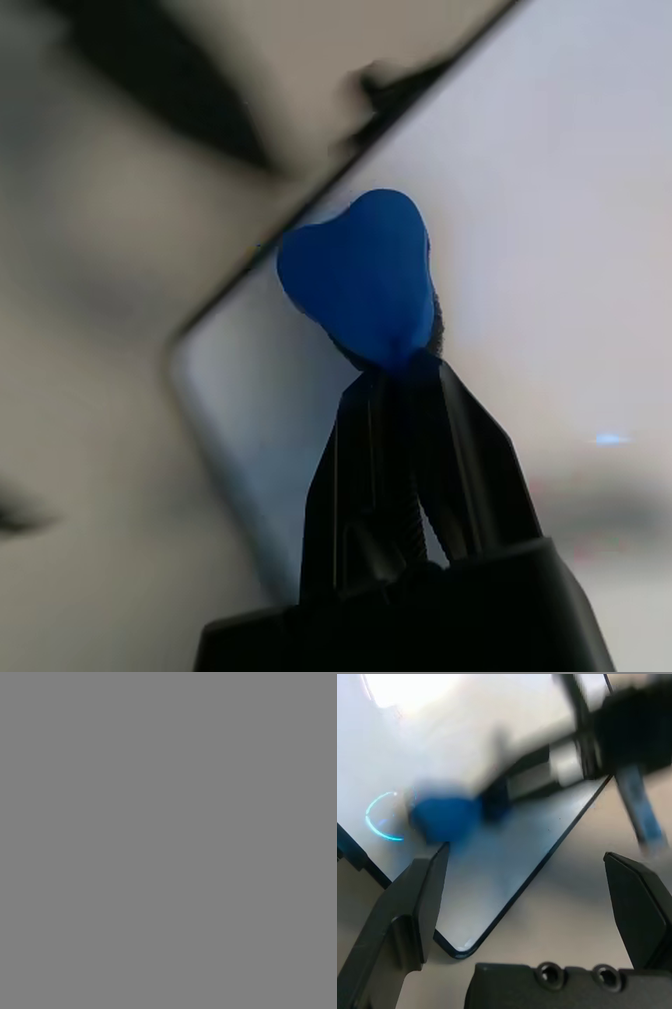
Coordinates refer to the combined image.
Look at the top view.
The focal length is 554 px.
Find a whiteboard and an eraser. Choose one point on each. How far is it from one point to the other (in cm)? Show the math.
Whiteboard: pixel (647, 280), depth ≈ 15.4 cm
Eraser: pixel (360, 280), depth ≈ 12.7 cm
Gap in the image plane ≈ 7.9 cm
Depth gap = 15.4 - 12.7 = 2.7 cm
Total distance = √(gap in the image plane² + depth gap²) = √(7.9² + 2.7²) = 8.3 cm
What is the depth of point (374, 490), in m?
0.09
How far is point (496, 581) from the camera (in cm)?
6.4
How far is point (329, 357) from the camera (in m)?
0.18
